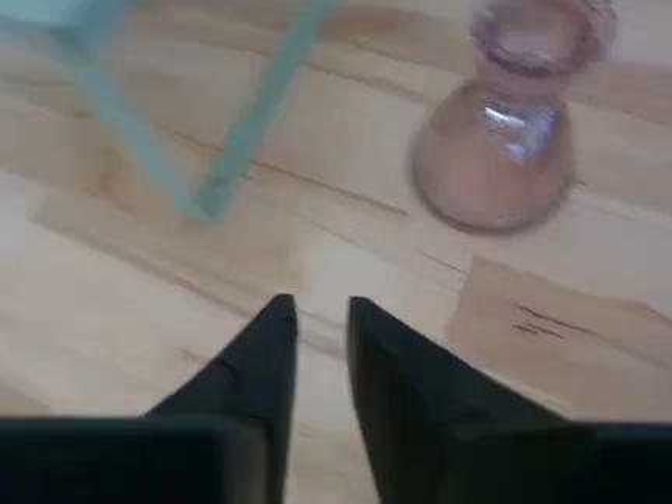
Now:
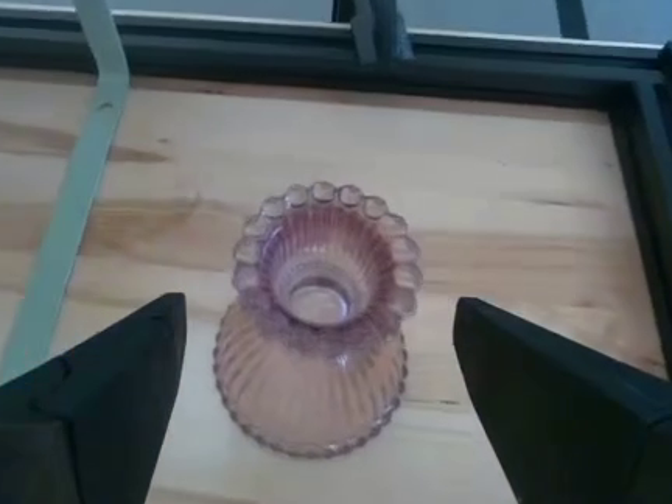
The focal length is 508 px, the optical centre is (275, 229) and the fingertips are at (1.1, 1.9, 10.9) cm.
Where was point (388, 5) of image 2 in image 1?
out of view
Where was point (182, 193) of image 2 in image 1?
[399, 6]
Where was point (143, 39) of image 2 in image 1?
out of view
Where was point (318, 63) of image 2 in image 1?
out of view
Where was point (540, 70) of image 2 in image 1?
out of view
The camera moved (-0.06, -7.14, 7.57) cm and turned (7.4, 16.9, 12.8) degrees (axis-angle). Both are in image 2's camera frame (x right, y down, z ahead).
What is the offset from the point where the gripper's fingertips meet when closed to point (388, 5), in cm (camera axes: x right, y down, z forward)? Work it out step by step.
Same point in image 1: out of view, so can't triangulate
Depth by eye ≈ 21.2 cm
Right of the camera = (x − centre x) × depth ÷ focal length = (388 − 275) × 21.2 ÷ 508 = 4.7 cm
Down from the camera = (y − centre y) × depth ÷ focal length = (5 − 229) × 21.2 ÷ 508 = -9.3 cm
From the fingertips = (right, down, depth) − fingertips = (4.7, -9.3, 21.2) − (1.1, 1.9, 10.9) = (3.6, -11.2, 10.3) cm
Between the fingers? no
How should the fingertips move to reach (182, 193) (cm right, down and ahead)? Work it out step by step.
Same point in image 1: (399, 6)
Lens distortion: small
Without the rotation = (399, 6) rotated by (-7.4, -16.9, -12.8) degrees = (204, 79)
Disparity in y = 79 − 193 = -114 px
Pixels from centre = 79 − 229 = -150 px
Depth = (focal length × move down − pixels from centre × move ahead) ÷ disparity = (508 × (-7.14) − (-150) × 7.57) ÷ (-114) = (-3627.12 − (-1135.5)) ÷ (-114) = -2491.62 ÷ (-114) = 21.9 cm
Right of the camera = (x − centre x) × depth ÷ focal length = (182 − 275) × 21.9 ÷ 508 = -4.0 cm
Down from the camera = (y − centre y) × depth ÷ focal length = (193 − 229) × 21.9 ÷ 508 = -1.6 cm
From the fingertips = (right, down, depth) − fingertips = (-4.0, -1.6, 21.9) − (1.1, 1.9, 10.9) = (-5.1, -3.5, 11.0) cm
Between the fingers? no
